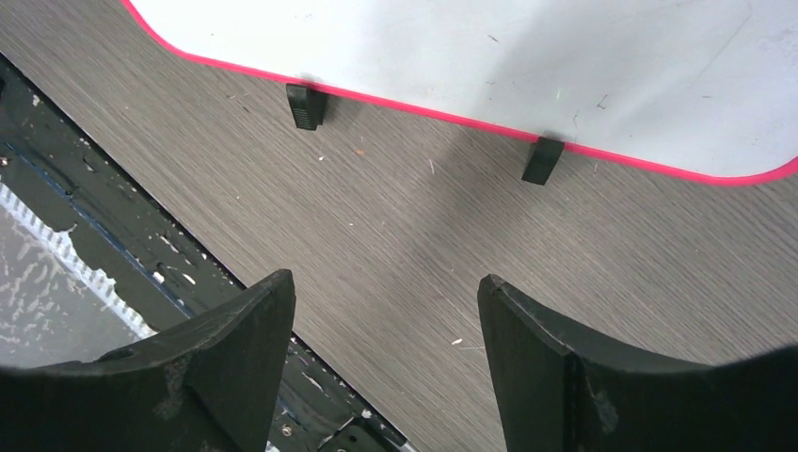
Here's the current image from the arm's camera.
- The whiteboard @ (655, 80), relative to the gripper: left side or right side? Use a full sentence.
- The whiteboard lies to the gripper's right.
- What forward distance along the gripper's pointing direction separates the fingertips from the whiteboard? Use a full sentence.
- For the fingertips to be even with the whiteboard, the arm must advance 6.3 cm.
